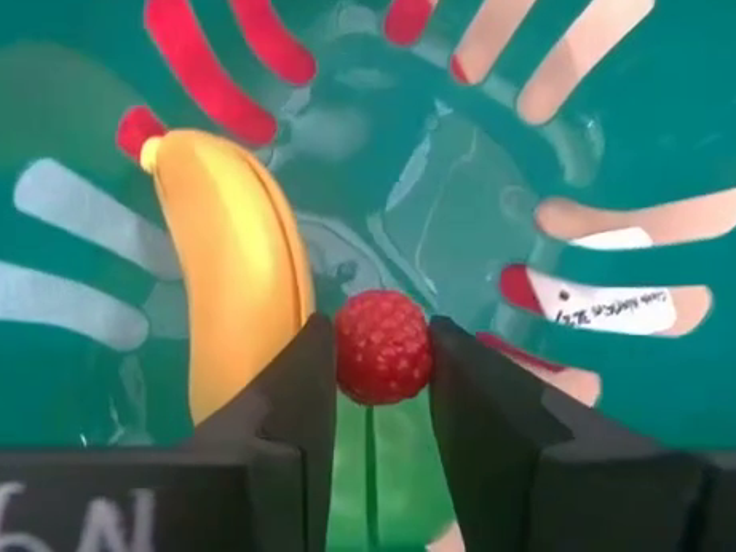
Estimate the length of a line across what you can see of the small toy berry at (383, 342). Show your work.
Actual span ≈ 2.2 cm
Edge pixels: (383, 291), (383, 404)
Span in pixels = 404 − 291 = 113 px
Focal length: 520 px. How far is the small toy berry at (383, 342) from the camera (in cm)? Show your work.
Depth = focal length × actual span ÷ span in pixels = 520 × 2.2 ÷ 113 = 10.1 cm
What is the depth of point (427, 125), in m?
0.177
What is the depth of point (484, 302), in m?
0.169
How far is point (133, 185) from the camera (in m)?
0.151
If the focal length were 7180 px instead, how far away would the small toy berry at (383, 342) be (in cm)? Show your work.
Depth = focal length × actual span ÷ span in pixels = 7180 × 2.2 ÷ 113 = 139.8 cm
